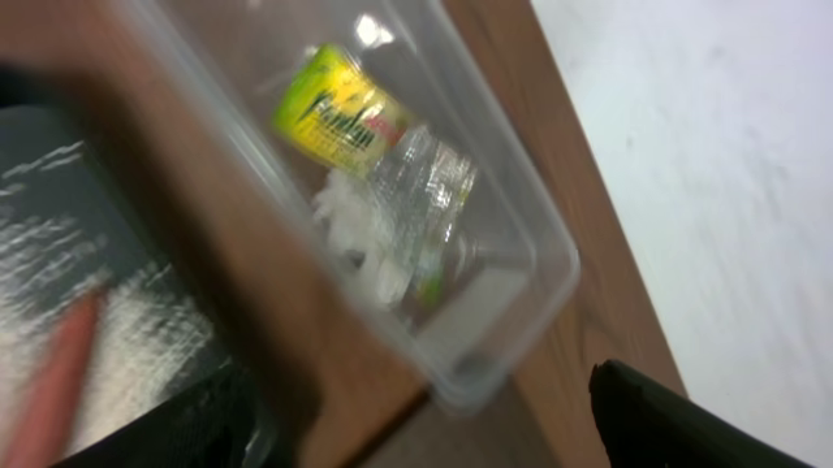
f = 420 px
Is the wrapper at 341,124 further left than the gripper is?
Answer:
Yes.
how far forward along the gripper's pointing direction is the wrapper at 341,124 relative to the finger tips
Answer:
0.181 m forward.
